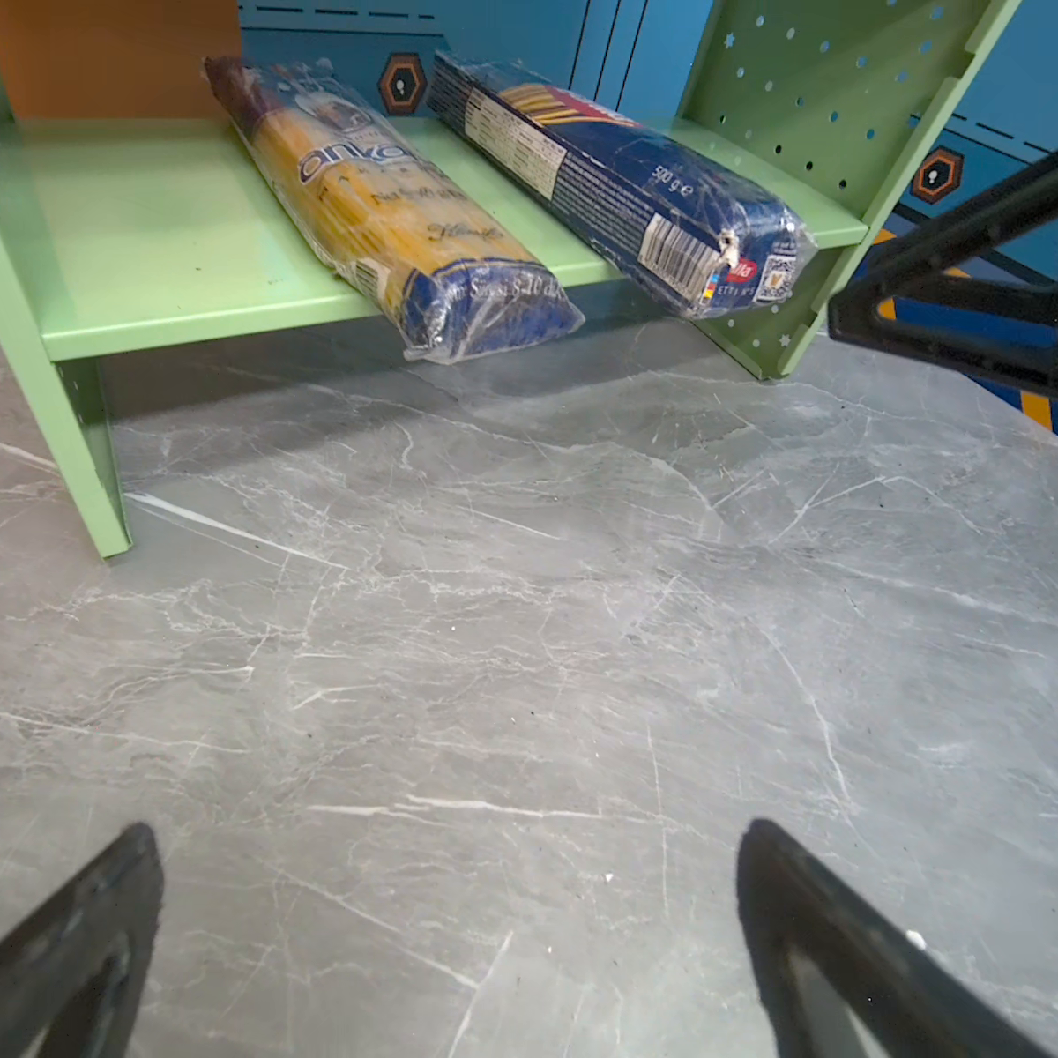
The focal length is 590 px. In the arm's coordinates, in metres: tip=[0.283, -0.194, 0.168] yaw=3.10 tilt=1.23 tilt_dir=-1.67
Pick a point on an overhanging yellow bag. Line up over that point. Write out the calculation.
Overhanging yellow bag: at (470, 299)
Spot straight below the gripper: (379, 1002)
Offset right in the picture ≈ 0.008 m
Offset up in the picture ≈ 0.169 m
Picture right, in the arm's axes = (cos(yaw), sin(yaw)) = (cos(3.10), sin(3.10)) = (-0.999, 0.042)
Picture up, in the arm's axes = (-sin(yaw), cos(yaw)) = (-0.042, -0.999)
Move = offset right × picture right + offset up × picture up = 0.008 × (-0.999, 0.042) + 0.169 × (-0.042, -0.999) = (-0.015, -0.168) m
Target = tip + move = (0.283, -0.194) + (-0.015, -0.168) = (0.268, -0.362) m
Length of the move = √((-0.015)² + (-0.168)²) = 0.169 m
Lined up to begin with (within 0.02 m)? 0.169 ≥ 0.02, so no
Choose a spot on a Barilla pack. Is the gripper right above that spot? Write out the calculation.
Barilla pack: at (688, 226)
Spot straight below the gripper: (379, 1002)
Offset right in the picture ≈ 0.107 m
Offset up in the picture ≈ 0.241 m
Picture right, in the arm's axes = (cos(yaw), sin(yaw)) = (cos(3.10), sin(3.10)) = (-0.999, 0.042)
Picture up, in the arm's axes = (-sin(yaw), cos(yaw)) = (-0.042, -0.999)
Move = offset right × picture right + offset up × picture up = 0.107 × (-0.999, 0.042) + 0.241 × (-0.042, -0.999) = (-0.117, -0.236) m
Target = tip + move = (0.283, -0.194) + (-0.117, -0.236) = (0.166, -0.430) m
Length of the move = √((-0.117)² + (-0.236)²) = 0.263 m
Lined up (within 0.02 m)? 0.263 ≥ 0.02, so no
